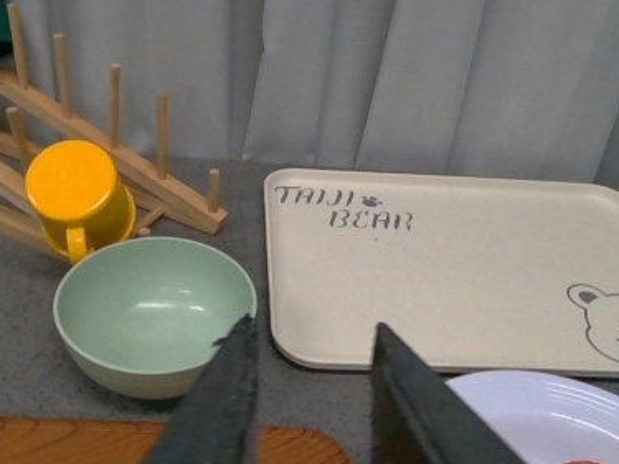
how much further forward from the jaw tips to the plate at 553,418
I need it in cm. 22.8 centimeters.
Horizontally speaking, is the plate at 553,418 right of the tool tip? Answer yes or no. Yes.
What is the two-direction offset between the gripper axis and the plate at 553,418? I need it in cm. Right by 19.4 centimeters, then down by 25.8 centimeters.
